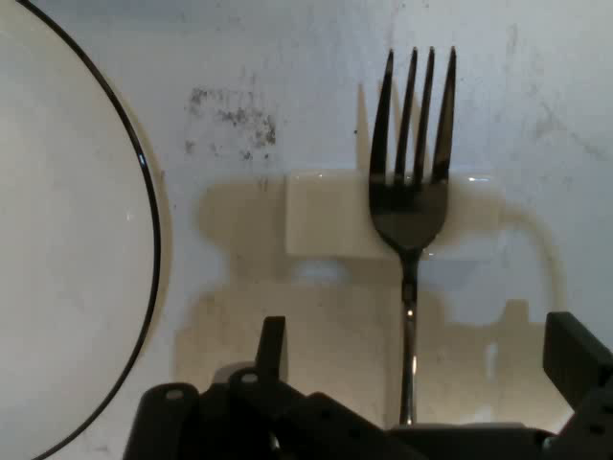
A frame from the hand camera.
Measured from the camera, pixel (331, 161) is 213 mm away.
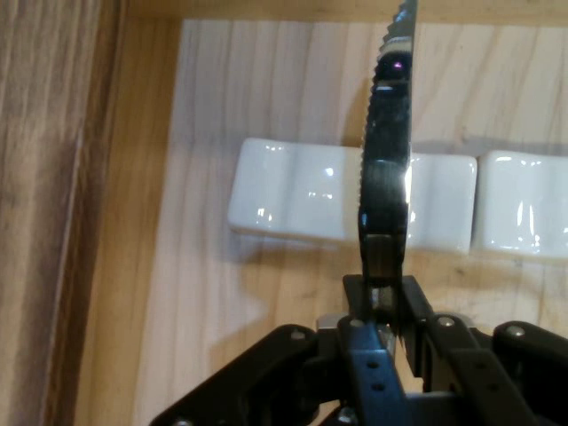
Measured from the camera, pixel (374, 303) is 170 mm away.
